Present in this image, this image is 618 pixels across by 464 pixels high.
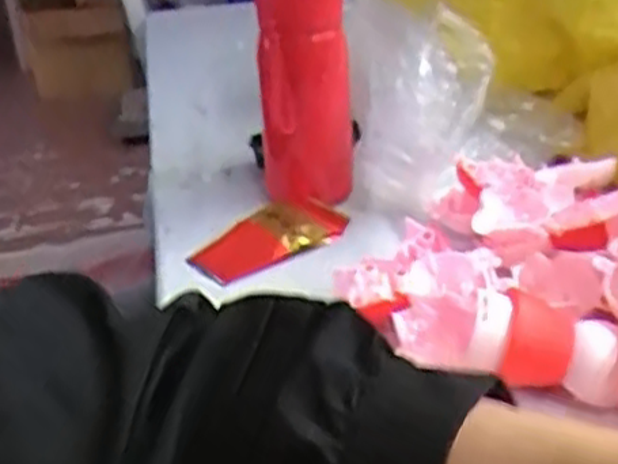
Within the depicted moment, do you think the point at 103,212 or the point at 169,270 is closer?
the point at 169,270

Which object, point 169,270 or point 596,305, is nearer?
point 596,305

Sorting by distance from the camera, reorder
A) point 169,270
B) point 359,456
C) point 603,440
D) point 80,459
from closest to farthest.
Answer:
point 603,440 < point 359,456 < point 80,459 < point 169,270

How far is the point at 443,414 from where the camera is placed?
0.245m

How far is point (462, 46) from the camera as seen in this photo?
0.765m

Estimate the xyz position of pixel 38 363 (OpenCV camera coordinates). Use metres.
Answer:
(-0.093, 0.045, 0.295)

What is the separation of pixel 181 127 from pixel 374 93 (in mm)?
319

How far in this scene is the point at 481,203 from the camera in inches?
23.79

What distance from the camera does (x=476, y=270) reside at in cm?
51.9

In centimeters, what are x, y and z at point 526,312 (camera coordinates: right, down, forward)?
(11.5, 4.2, 45.7)

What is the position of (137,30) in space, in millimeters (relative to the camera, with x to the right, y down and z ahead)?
(-270, -317, 1350)

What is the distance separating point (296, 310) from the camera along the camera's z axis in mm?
299

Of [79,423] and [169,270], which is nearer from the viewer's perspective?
[79,423]

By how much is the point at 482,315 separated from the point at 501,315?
1.4 centimetres

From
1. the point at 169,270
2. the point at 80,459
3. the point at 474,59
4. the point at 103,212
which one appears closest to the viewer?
the point at 80,459

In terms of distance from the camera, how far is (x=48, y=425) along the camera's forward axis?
0.287 m

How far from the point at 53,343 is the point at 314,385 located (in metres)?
0.102

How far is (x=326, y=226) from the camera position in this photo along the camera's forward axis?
2.158 ft

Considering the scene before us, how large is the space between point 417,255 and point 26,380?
32.5cm

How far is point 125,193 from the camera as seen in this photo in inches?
115.01

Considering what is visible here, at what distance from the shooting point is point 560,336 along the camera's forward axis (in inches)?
17.59

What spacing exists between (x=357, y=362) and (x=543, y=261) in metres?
0.312

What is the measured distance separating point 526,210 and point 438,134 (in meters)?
0.105
